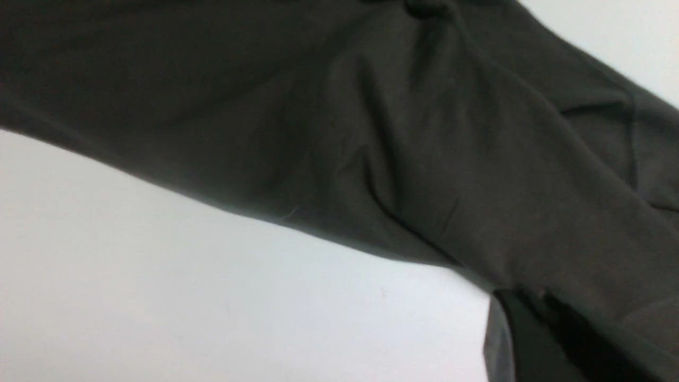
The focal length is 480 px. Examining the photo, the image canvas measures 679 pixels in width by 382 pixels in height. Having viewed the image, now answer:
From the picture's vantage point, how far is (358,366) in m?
0.329

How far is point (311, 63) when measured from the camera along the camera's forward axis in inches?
15.04

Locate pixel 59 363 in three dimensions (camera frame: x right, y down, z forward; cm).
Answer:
(-20.5, 11.6, 34.2)

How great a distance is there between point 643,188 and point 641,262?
0.054 metres

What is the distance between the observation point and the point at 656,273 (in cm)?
33.2

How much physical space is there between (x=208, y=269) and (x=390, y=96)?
0.189 metres

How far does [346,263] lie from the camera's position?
0.347 m

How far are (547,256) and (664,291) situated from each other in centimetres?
7.9

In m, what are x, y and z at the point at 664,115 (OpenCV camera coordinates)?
(0.232, -0.062, 0.356)

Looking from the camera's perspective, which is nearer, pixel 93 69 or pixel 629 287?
pixel 629 287

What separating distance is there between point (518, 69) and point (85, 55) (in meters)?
0.348

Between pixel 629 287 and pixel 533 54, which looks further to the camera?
pixel 533 54

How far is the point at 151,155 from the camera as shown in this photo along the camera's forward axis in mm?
375

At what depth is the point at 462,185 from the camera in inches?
13.99

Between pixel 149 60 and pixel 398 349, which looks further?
pixel 149 60

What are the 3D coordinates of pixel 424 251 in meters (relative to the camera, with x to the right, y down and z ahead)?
(0.054, 0.037, 0.346)

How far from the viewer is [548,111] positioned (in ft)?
1.191

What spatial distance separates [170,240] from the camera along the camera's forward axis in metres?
0.359

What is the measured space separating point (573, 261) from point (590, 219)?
0.109ft

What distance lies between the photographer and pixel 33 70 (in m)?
0.396

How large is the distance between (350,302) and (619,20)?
30.0 centimetres
